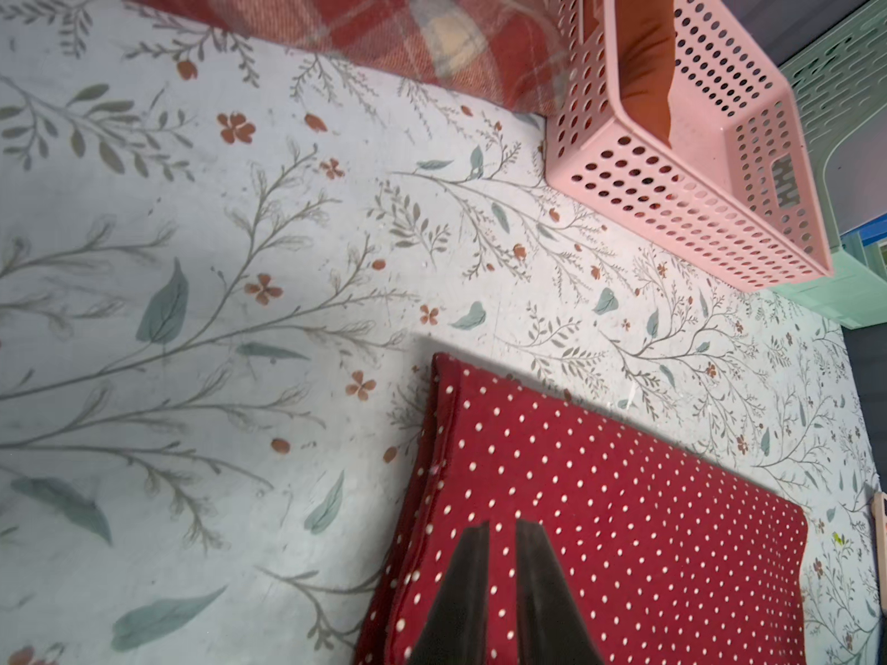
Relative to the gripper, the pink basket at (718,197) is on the right.
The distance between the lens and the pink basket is 0.295 m.
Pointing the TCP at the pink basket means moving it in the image up.
